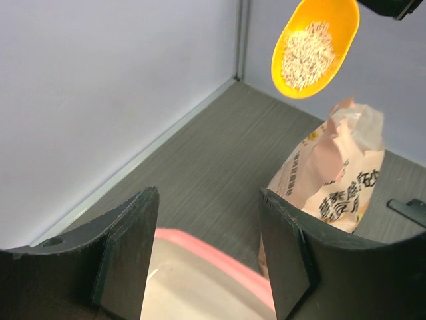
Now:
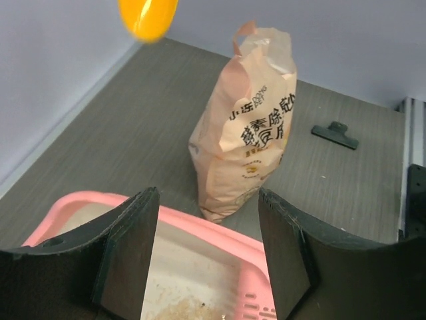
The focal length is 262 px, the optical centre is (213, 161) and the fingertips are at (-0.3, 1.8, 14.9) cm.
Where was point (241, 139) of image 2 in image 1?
[319, 210]
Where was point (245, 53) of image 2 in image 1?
[335, 126]
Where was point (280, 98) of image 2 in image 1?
[360, 172]
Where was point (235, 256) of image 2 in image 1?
out of view
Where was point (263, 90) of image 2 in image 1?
[346, 163]
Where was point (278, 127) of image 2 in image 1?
[355, 200]
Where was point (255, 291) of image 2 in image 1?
out of view
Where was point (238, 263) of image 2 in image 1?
out of view
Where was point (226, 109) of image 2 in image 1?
[311, 180]
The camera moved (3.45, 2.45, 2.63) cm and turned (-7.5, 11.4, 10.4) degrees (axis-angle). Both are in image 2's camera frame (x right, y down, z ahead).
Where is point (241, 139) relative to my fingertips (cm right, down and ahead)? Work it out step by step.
Same point in image 1: (319, 210)
Lens distortion: small
Without the rotation = (319, 210) rotated by (7.5, -11.4, -10.4) degrees = (265, 159)
Parallax in x = 265 - 241 = 24 px
Pixels from centre = 265 - 213 = 52 px
Depth = (focal length · move right - pixels from centre · move ahead) / parallax = (262 · 3.45 - 52 · 2.63) / 24 = (903.9 - 136.76) / 24 = 767.14 / 24 = 32.0 cm
Right of the camera = (x - centre x) · depth / focal length = (241 - 213) · 32.0 / 262 = 3.4 cm
Down from the camera = (y - centre y) · depth / focal length = (139 - 161) · 32.0 / 262 = -2.7 cm
From the fingertips = (right, down, depth) - fingertips = (3.4, -2.7, 32.0) - (-0.3, 1.8, 14.9) = (3.7, -4.5, 17.1) cm
Is that point where the fingertips would close? no
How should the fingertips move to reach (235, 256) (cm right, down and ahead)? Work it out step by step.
Same point in image 1: out of view, so can't triangulate
Estimated depth ≈ 35.2 cm
Right of the camera = (x - centre x) · depth / focal length = (235 - 213) · 35.2 / 262 = 3.0 cm
Down from the camera = (y - centre y) · depth / focal length = (256 - 161) · 35.2 / 262 = 12.8 cm
From the fingertips = (right, down, depth) - fingertips = (3.0, 12.8, 35.2) - (-0.3, 1.8, 14.9) = (3.3, 11.0, 20.3) cm
Is that point where the fingertips would close? no
